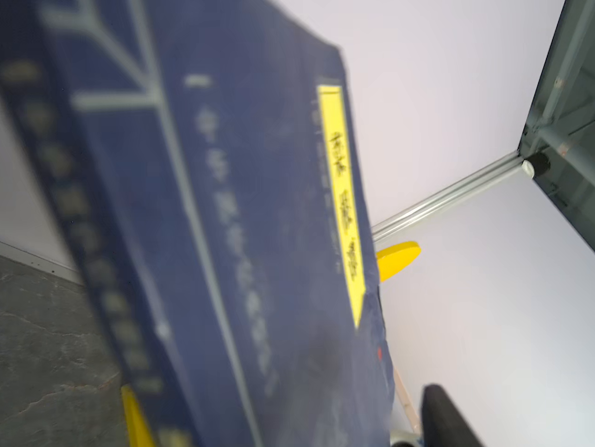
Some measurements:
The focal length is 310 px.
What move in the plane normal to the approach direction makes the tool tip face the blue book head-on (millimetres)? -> 22 left, 83 up
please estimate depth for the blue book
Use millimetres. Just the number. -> 43
